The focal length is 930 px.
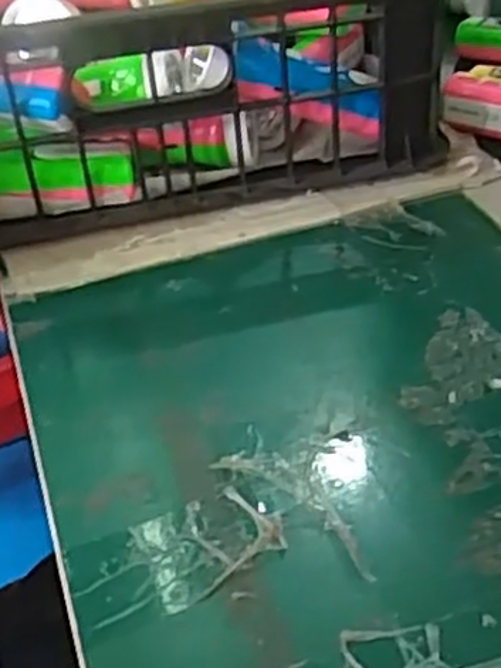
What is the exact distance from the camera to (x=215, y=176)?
609 millimetres

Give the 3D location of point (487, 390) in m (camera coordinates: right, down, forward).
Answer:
(0.116, 0.028, 0.453)

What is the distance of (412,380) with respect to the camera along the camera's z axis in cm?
46.1

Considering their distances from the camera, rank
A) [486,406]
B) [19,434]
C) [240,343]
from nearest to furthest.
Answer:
1. [486,406]
2. [240,343]
3. [19,434]

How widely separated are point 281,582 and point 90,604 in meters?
0.075

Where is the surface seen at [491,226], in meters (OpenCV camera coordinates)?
(0.151, -0.068, 0.574)

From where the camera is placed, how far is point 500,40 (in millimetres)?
776

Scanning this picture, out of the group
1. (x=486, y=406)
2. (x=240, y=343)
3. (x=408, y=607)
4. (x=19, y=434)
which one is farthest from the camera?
(x=19, y=434)

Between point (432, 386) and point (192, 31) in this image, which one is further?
point (192, 31)

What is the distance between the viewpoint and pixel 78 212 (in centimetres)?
59.9

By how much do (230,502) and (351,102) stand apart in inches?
11.76

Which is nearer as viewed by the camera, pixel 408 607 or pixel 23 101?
pixel 408 607

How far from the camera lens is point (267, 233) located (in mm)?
586

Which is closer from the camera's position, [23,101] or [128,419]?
[128,419]

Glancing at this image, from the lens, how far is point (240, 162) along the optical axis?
0.618 metres

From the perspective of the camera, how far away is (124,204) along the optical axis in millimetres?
599

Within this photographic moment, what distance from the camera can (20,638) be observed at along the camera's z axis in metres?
0.912

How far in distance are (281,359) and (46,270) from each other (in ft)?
0.552

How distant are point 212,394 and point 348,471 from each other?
87 millimetres

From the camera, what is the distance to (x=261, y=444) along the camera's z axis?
0.437m

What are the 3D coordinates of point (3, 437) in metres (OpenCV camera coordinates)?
(-0.341, 0.143, 1.337)

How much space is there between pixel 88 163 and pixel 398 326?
22.8 cm

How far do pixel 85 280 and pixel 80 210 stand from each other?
5.8 cm
